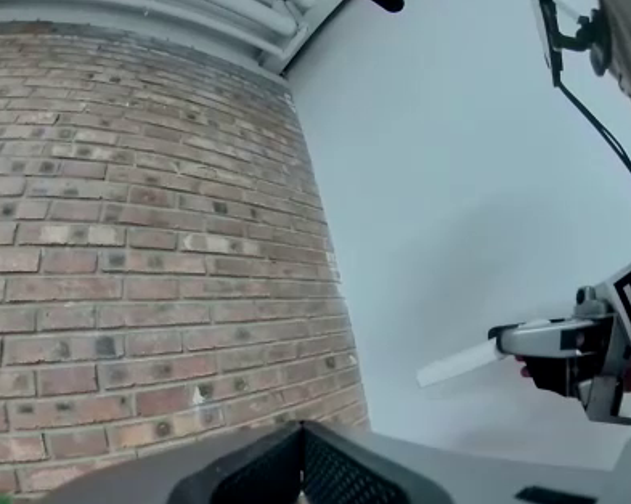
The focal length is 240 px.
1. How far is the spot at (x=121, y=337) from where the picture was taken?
About 366 millimetres.
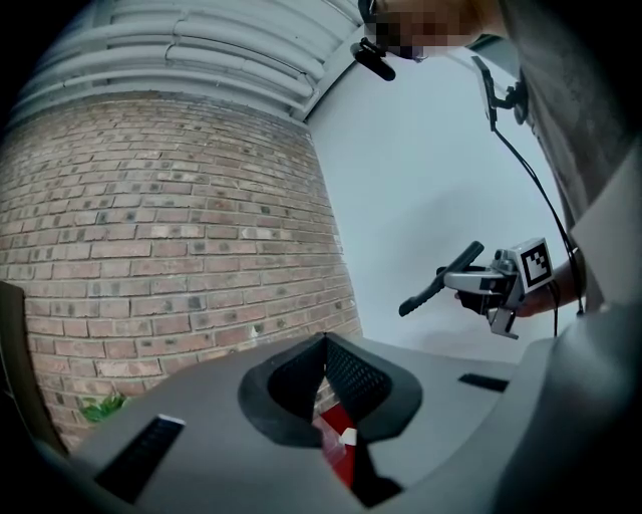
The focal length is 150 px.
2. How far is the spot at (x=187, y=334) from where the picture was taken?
About 335 millimetres.
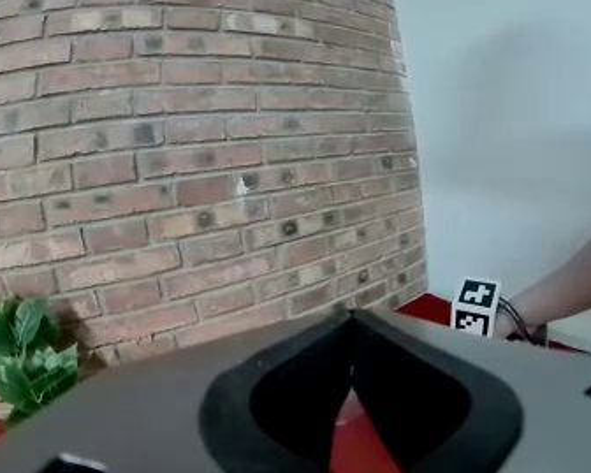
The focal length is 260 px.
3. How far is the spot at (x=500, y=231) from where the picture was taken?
About 578 millimetres.
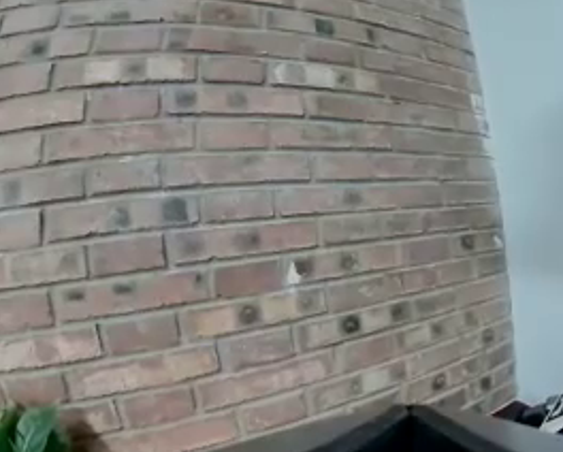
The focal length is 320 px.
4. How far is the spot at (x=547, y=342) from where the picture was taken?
About 551 millimetres.
